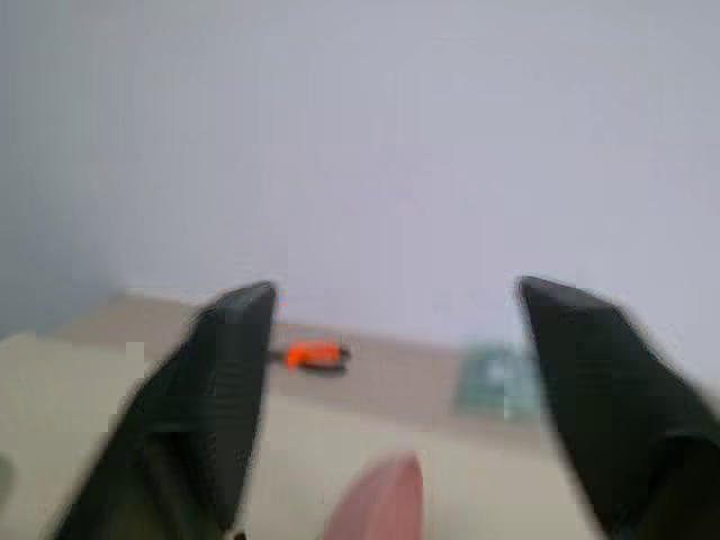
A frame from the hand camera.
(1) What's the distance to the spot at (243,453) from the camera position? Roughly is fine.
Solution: 8cm, roughly.
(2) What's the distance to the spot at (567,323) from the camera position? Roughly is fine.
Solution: 8cm, roughly.
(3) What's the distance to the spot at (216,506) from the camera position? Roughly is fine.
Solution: 7cm, roughly.
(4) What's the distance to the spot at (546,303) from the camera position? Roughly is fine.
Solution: 9cm, roughly.
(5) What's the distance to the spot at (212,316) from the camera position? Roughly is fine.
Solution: 8cm, roughly.
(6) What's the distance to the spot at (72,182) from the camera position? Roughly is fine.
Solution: 85cm, roughly.
